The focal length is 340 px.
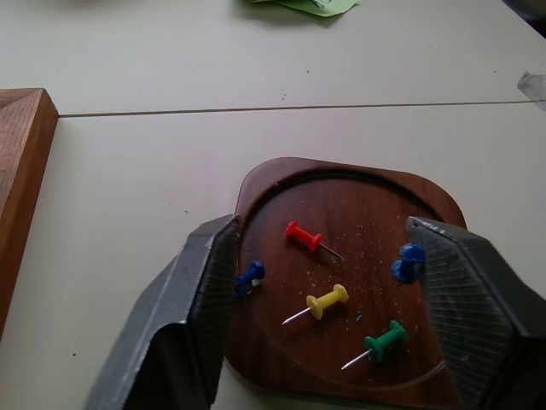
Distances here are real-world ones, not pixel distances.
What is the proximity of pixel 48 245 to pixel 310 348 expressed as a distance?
11.6 centimetres

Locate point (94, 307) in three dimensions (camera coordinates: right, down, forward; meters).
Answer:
(-0.067, 0.039, 0.127)

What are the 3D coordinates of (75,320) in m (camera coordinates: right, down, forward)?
(-0.072, 0.043, 0.123)

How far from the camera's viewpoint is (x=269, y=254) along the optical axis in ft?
0.473

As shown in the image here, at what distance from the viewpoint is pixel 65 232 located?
14.6cm

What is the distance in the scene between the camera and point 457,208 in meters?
0.159

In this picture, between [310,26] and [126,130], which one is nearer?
[126,130]

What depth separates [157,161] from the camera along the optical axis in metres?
0.175

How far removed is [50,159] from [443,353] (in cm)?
18.2

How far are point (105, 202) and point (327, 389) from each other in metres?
0.125

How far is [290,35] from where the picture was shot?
0.259 metres

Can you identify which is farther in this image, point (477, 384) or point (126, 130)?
point (126, 130)

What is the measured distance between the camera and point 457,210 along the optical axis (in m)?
0.158

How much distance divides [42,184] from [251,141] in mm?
106

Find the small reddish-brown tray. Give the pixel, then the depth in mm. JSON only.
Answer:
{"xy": [358, 210], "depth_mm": 160}

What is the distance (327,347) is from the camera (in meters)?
0.124

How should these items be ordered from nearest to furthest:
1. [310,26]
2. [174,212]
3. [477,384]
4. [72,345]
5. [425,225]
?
[477,384] < [425,225] < [72,345] < [174,212] < [310,26]

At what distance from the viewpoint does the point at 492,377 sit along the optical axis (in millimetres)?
61
